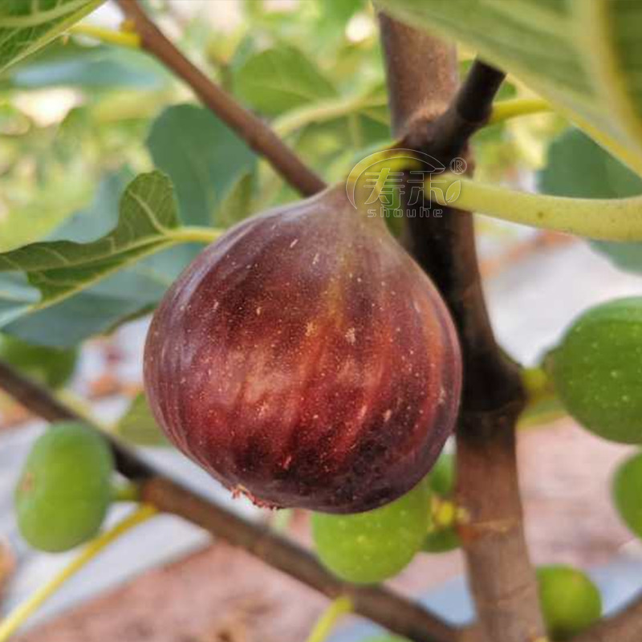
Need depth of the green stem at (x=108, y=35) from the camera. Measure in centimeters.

about 30.0 cm

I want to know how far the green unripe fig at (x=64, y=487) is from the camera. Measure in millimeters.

about 301 mm

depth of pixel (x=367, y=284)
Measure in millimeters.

about 225 mm

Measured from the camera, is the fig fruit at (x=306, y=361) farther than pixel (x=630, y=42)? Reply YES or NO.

YES

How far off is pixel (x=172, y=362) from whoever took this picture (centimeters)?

about 22.7 cm

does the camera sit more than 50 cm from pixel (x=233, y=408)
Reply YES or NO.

NO

